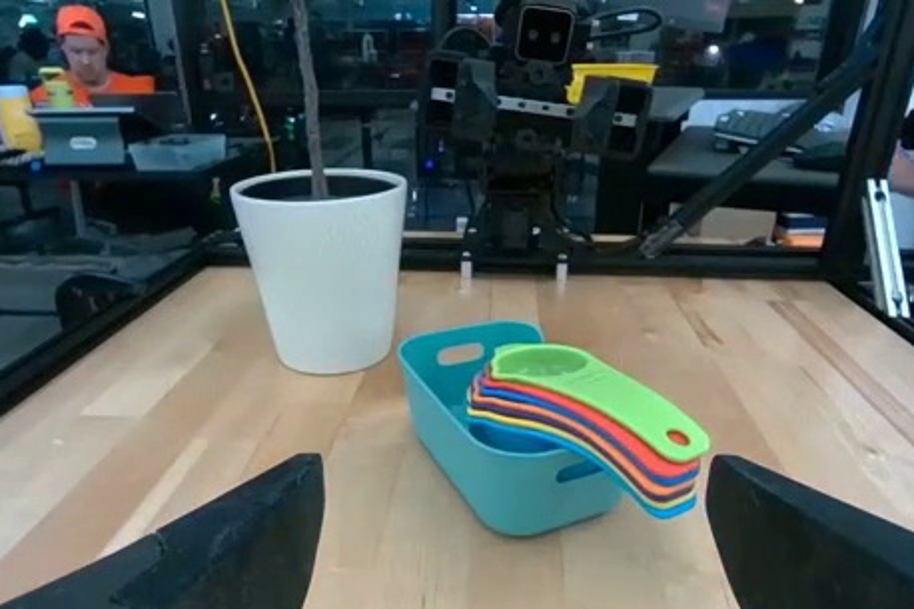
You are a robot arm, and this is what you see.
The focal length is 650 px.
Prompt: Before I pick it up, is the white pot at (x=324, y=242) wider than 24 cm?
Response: No

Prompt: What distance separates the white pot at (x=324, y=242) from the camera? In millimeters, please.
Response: Roughly 453 mm from the viewpoint.

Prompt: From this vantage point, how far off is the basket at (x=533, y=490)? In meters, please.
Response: Roughly 0.325 m from the viewpoint.

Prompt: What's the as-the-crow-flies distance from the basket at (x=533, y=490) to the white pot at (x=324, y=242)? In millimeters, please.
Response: Straight line: 236 mm.

